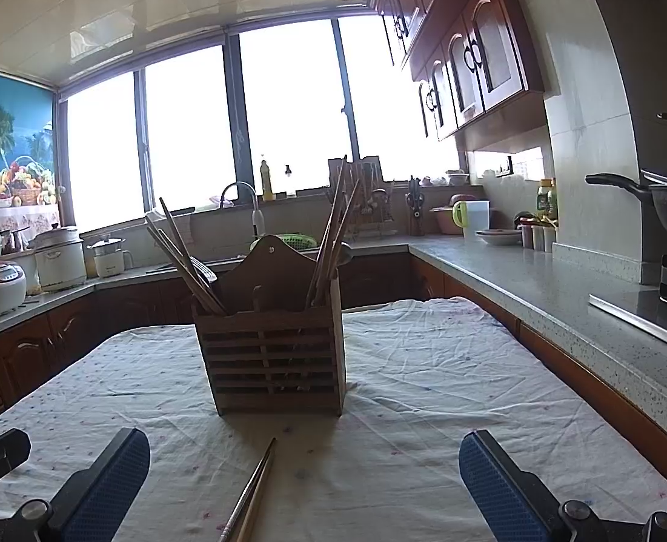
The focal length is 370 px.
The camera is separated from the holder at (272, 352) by 36.6 cm.
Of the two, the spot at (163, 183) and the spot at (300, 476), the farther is the spot at (163, 183).
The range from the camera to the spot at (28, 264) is 154.6 cm.
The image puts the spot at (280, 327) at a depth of 36.1 cm.
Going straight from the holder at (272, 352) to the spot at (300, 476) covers 13.3 cm.
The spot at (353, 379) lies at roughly 44.5 cm from the camera.
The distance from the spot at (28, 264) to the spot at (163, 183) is 99.6 cm.
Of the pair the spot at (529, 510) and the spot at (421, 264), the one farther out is the spot at (421, 264).
